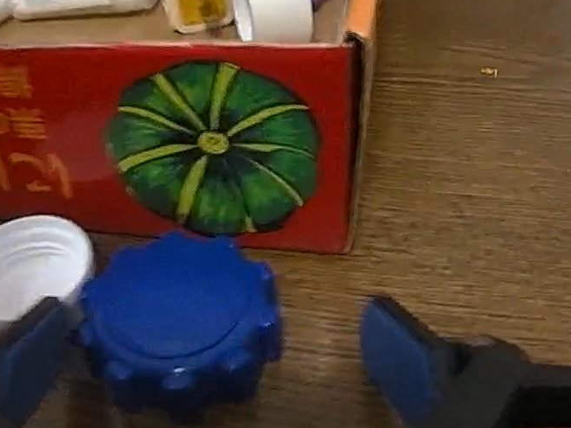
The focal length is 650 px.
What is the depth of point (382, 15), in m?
0.313
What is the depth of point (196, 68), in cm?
15.3
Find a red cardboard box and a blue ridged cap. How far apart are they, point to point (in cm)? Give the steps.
Red cardboard box: at (8, 138), depth ≈ 18.5 cm
Blue ridged cap: at (182, 325), depth ≈ 14.3 cm
Gap in the image plane ≈ 7.0 cm
Depth gap = 18.5 - 14.3 = 4.2 cm
Straight-line distance = sqrt(gap in the image plane^2 + depth gap^2) = sqrt(7.0^2 + 4.2^2) = 8.2 cm
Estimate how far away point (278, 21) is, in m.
0.255
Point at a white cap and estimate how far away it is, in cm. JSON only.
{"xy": [21, 277], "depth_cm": 17.5}
